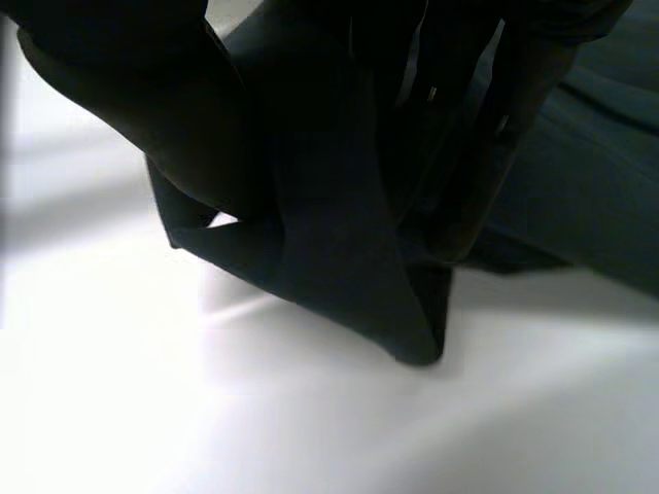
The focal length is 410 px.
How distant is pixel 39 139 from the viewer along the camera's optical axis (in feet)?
1.073

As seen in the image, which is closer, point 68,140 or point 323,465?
point 323,465

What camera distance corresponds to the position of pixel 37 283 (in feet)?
0.880

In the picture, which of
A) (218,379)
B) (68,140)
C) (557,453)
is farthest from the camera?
(68,140)

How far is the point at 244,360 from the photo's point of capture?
233mm

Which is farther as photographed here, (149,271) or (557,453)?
(149,271)

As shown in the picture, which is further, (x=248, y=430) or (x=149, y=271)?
(x=149, y=271)

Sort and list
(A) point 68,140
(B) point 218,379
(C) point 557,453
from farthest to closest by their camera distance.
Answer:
(A) point 68,140, (B) point 218,379, (C) point 557,453

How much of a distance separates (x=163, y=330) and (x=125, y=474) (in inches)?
3.05

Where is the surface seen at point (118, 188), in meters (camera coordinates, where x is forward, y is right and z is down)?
(0.298, -0.153, -0.041)

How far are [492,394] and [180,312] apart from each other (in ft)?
0.605

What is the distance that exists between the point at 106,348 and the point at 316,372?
13.0 centimetres

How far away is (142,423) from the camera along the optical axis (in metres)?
0.223

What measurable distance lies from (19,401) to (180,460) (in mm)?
107

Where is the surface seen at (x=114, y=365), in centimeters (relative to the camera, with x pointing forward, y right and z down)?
(23.9, -12.5, 7.3)

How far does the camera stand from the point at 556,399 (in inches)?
8.01

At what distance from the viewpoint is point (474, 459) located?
196 millimetres

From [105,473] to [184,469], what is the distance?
4.4 centimetres

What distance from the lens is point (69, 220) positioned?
0.948 ft

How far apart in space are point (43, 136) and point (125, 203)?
110 mm

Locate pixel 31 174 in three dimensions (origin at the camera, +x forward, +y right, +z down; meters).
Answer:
(0.312, -0.229, -0.054)

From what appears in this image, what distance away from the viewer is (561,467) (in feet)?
0.621

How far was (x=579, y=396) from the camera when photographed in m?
0.203
